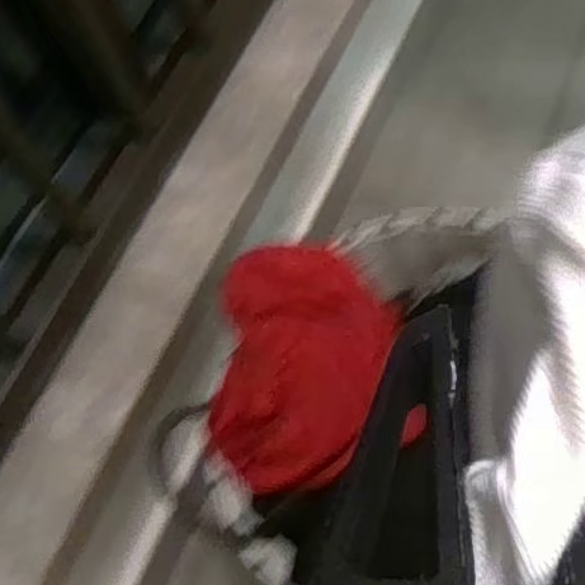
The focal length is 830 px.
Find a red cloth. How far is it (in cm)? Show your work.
Location: (317, 329)
Edge pixels: (290, 490), (318, 247)
Apparent size = sqrt((318 - 290)^2 + (490 - 247)^2) = 245 px
Actual size ≈ 20.2 cm
Distance = focal length * actual size / apparent size = 830 * 20.2 / 245 = 68.4 cm
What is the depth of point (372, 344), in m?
0.660
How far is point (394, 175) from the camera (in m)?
1.202
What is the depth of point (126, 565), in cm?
84.5
